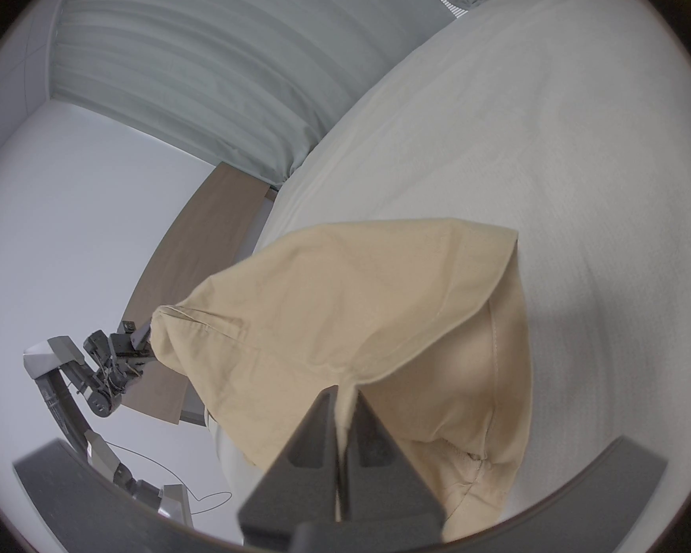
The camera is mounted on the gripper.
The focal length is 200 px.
### Range to the point at (221, 422)? Answer in centimeters. Digits only.
14.9

### please estimate depth for the point at (359, 293)
Answer in centimeters. Digits only.
13.8

### How far from the camera would you say the point at (229, 309) is? Answer in centimeters. Digits only.
19.7

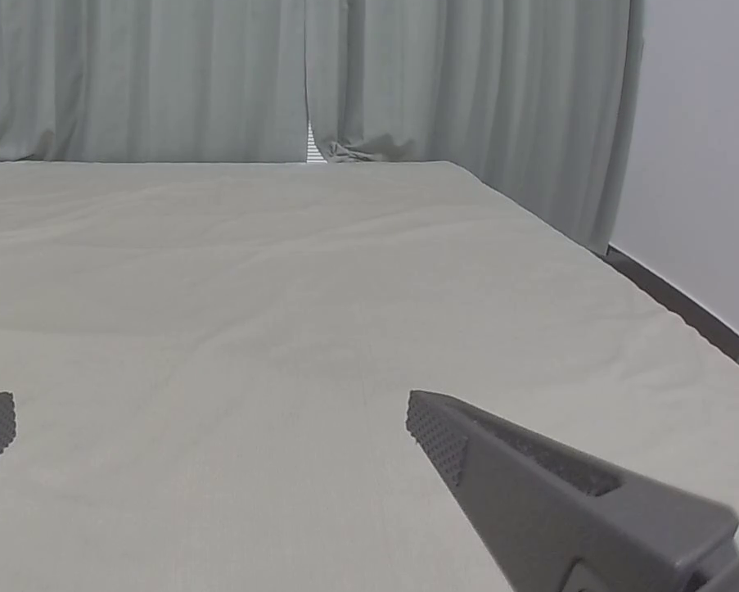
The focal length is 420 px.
### Range to the point at (236, 428)? Answer in centimeters. Digits only.
43.1

### please estimate depth for the point at (564, 331)
Answer in centimeters. Digits only.
68.1

### How far from the camera would you say the point at (384, 167) is? Answer in centimeters. Digits only.
140.8

